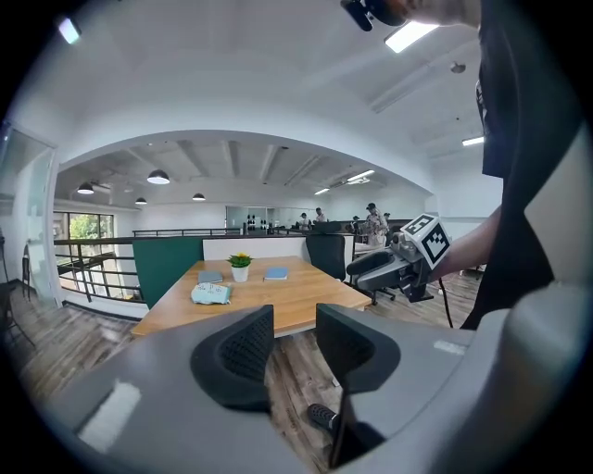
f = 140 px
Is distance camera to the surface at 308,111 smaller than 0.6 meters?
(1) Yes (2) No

(2)

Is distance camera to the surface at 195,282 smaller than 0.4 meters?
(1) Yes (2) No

(2)

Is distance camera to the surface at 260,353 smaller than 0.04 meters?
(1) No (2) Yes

(1)

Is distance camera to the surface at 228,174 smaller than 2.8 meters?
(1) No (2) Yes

(1)

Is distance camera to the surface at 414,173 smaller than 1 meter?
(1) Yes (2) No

(2)

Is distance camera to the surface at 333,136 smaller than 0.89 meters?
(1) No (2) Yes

(1)

